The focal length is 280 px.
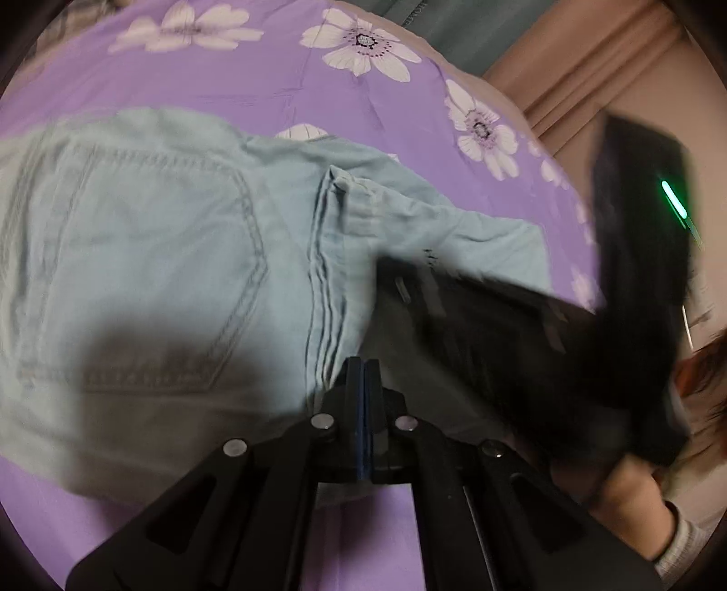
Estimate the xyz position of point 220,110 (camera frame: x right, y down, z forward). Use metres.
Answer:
(-0.109, -0.141, 0.154)

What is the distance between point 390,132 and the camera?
0.26 meters

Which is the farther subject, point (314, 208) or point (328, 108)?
point (328, 108)

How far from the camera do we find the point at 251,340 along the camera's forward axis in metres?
0.11

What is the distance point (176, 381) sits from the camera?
0.09 metres

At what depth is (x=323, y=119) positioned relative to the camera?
0.696 feet

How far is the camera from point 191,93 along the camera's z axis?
0.15m

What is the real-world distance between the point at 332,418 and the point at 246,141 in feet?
0.52

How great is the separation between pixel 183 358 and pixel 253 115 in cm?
18.2

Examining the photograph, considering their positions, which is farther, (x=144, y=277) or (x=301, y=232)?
(x=301, y=232)

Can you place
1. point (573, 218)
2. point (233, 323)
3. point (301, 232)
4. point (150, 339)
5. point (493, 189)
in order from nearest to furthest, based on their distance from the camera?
point (150, 339) → point (233, 323) → point (301, 232) → point (493, 189) → point (573, 218)

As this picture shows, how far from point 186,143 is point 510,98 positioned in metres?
1.50

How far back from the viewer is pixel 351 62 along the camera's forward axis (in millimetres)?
328

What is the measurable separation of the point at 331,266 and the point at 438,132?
0.33 meters

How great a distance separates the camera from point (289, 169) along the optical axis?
0.489 ft

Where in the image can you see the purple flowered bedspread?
(228,64)

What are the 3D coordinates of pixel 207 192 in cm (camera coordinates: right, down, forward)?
(-7.9, -5.3, 11.7)

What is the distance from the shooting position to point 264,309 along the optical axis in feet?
0.38
